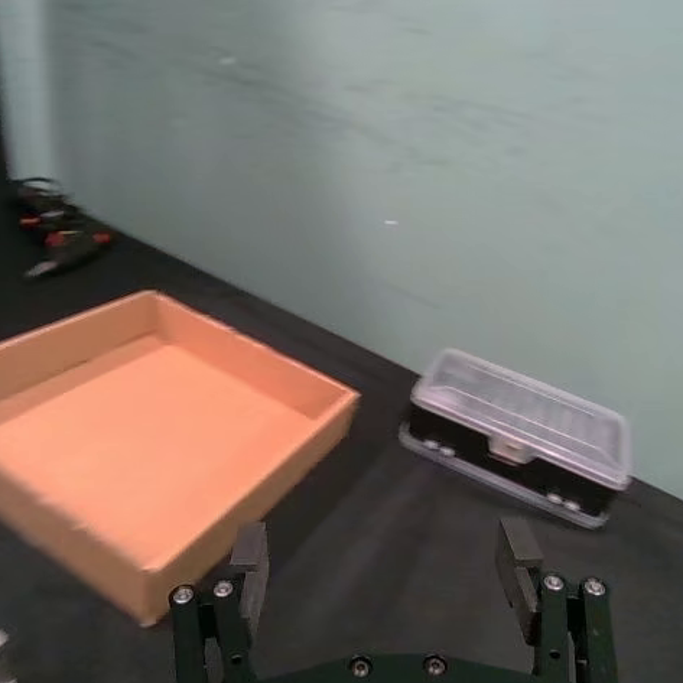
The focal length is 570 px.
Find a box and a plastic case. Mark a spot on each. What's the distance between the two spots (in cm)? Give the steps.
Box: pixel (130, 429), depth: about 38.3 cm
Plastic case: pixel (529, 439), depth: about 39.9 cm
Difference in the image plane: about 27.5 cm
Depth difference = 39.9 - 38.3 = 1.6 cm
Distance = sqrt(difference in the image plane^2 + depth difference^2) = sqrt(27.5^2 + 1.6^2) = 27.5 cm
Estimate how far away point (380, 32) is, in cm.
70.9
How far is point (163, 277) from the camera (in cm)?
58.2
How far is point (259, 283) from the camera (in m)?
0.950
